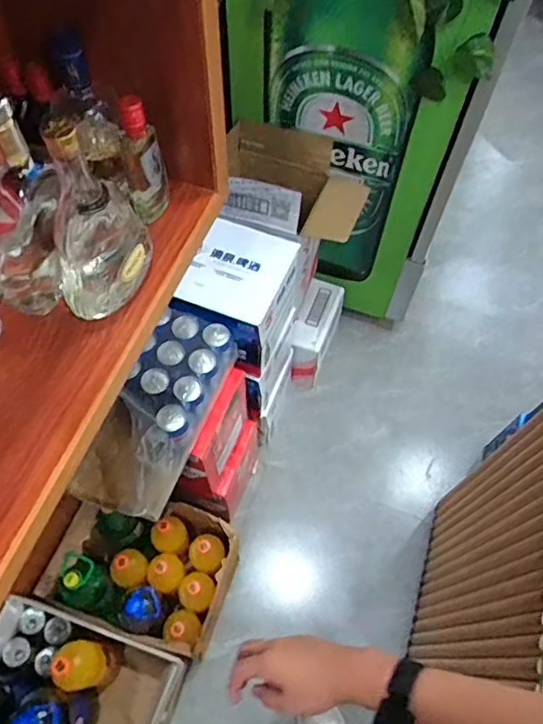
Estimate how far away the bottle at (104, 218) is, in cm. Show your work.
Endpoints: (67, 116), (95, 321)
Actual span ≈ 21.5 cm
Span in pixels = √((95 − 67)² + (321 − 116)²) = 207 px
Focal length ≈ 540 px
Depth = focal length × actual span ÷ span in pixels = 540 × 21.5 ÷ 207 = 56.1 cm
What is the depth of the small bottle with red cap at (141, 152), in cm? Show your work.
Endpoints: (133, 95), (151, 224)
Actual span ≈ 16.1 cm
Span in pixels = √((151 − 133)² + (224 − 95)²) = 130 px
Depth = focal length × actual span ÷ span in pixels = 540 × 16.1 ÷ 130 = 66.9 cm
